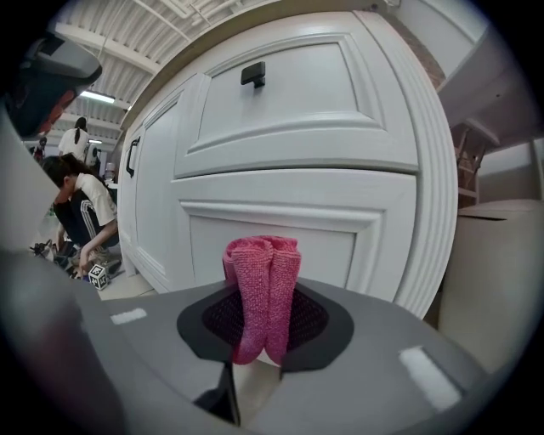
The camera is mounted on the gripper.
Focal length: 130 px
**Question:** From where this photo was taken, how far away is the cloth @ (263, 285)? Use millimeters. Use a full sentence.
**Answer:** Relative to the camera, the cloth @ (263, 285) sits at a depth of 74 mm.

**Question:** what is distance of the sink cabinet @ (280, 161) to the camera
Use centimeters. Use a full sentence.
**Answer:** In this image, the depth of the sink cabinet @ (280, 161) is roughly 11 cm.

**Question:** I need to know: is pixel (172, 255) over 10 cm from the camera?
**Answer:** yep

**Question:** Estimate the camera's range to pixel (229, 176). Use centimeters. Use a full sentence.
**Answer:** In this image, the depth of pixel (229, 176) is roughly 13 cm.

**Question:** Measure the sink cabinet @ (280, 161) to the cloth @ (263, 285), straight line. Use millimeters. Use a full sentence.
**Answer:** In the real scene, the sink cabinet @ (280, 161) and the cloth @ (263, 285) are separated by 101 mm, point to point.

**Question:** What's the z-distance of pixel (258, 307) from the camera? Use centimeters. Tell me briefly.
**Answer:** In camera coordinates, pixel (258, 307) has a depth of 7 cm.

